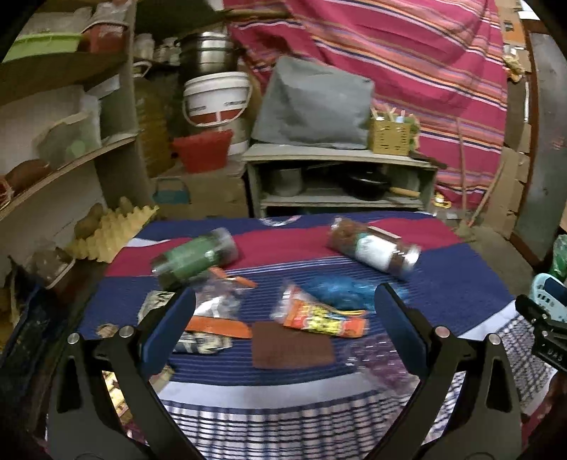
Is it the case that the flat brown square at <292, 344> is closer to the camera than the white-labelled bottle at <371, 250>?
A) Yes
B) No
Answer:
A
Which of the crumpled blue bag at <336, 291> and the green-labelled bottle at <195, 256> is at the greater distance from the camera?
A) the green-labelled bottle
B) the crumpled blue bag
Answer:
A
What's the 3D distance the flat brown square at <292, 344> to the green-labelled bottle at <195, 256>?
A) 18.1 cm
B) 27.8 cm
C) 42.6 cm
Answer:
A
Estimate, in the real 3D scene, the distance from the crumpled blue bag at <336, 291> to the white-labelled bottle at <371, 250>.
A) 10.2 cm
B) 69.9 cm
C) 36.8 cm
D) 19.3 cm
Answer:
A
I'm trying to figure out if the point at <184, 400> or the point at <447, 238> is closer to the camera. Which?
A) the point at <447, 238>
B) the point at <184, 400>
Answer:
B
